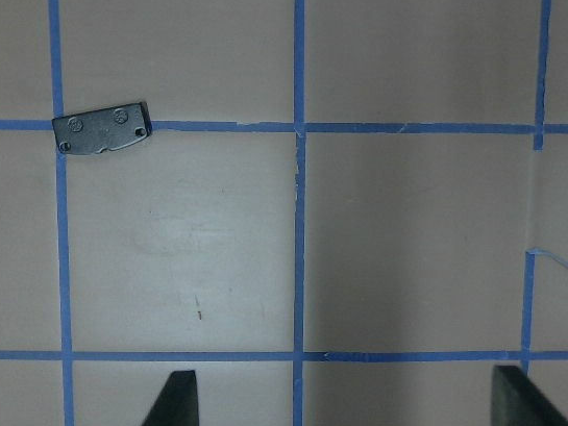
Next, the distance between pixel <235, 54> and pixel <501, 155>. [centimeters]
roughly 28.6 cm
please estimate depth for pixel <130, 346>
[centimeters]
roughly 51.3 cm
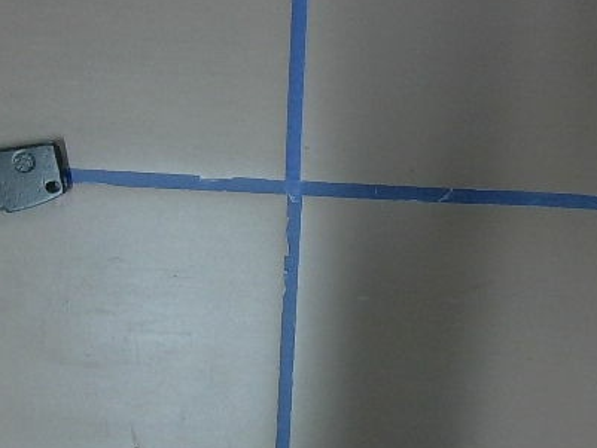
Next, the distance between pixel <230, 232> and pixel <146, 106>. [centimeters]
roughly 9.9 cm
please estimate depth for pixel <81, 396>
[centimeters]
roughly 49.2 cm
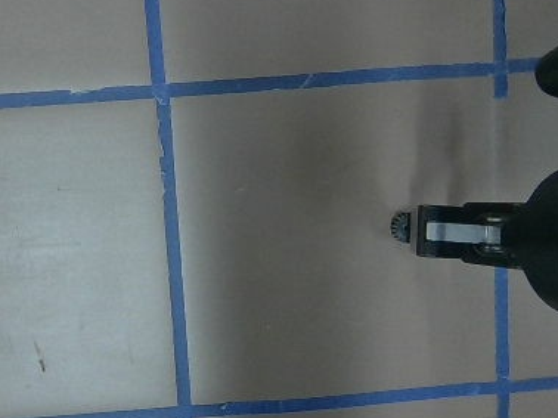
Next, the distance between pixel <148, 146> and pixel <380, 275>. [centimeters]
roughly 19.4 cm
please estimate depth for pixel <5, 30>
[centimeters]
roughly 45.5 cm
